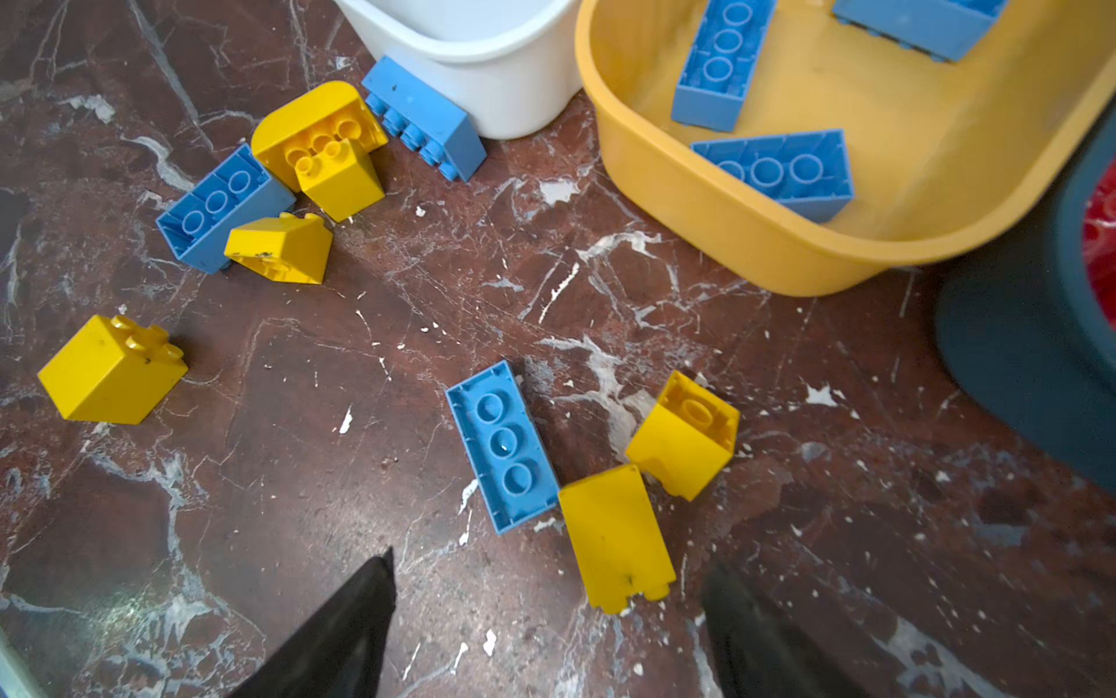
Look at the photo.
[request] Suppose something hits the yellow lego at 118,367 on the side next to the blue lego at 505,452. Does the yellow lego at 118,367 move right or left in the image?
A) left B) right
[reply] A
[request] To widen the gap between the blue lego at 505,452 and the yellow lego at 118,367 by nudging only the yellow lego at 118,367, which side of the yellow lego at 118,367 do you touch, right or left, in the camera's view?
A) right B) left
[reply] A
